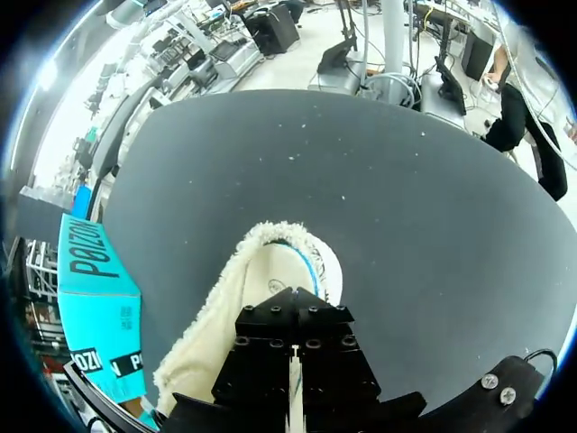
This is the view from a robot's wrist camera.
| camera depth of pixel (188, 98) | 30 cm |
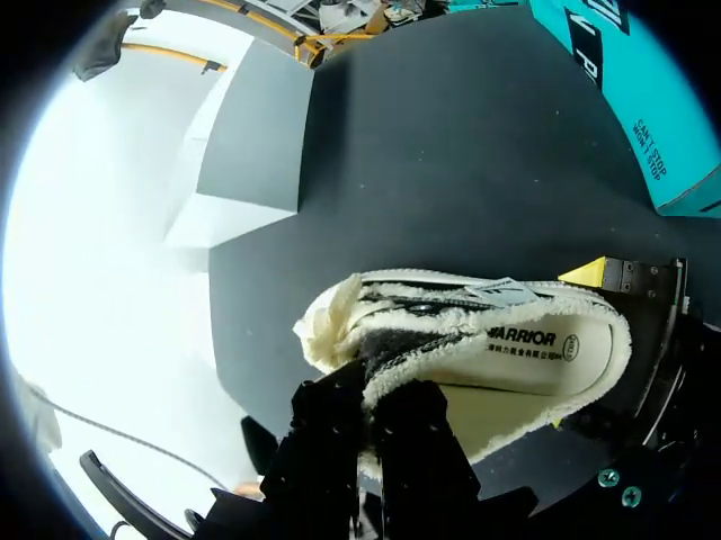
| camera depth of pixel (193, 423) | 93 cm |
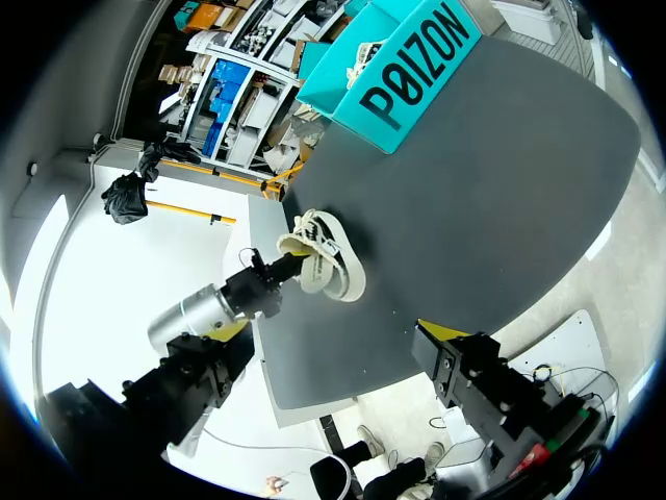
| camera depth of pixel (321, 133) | 176 cm |
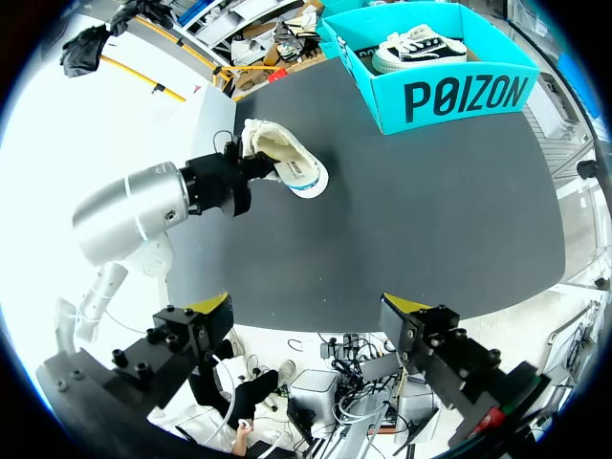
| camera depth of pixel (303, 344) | 104 cm |
